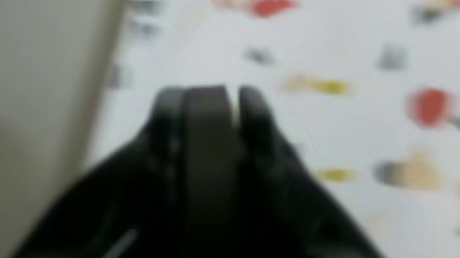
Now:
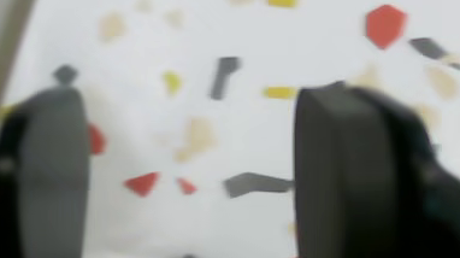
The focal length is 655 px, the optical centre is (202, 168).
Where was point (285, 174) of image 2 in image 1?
hidden
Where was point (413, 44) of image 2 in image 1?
[458, 123]
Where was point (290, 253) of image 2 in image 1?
out of view
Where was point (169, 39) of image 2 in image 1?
hidden
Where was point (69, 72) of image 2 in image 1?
hidden
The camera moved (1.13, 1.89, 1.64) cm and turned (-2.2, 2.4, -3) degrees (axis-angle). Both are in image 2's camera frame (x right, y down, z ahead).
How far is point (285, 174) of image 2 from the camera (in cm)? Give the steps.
Same point in image 1: hidden, so can't triangulate
Depth ≈ 19.1 cm
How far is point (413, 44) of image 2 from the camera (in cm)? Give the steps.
Same point in image 1: (458, 123)
Lens distortion: small
With the camera's turn undone = (458, 123) rotated by (2.2, -2.4, 3) degrees = (430, 111)
Shift in y = 111 - 44 = 67 px
Pixels from centre = 111 - 168 = -57 px
Depth = (focal length * move down - pixels from centre * move ahead) / shift = (655 * 1.89 - (-57) * 1.64) / 67 = (1237.95 - (-93.48)) / 67 = 1331.43 / 67 = 19.9 cm
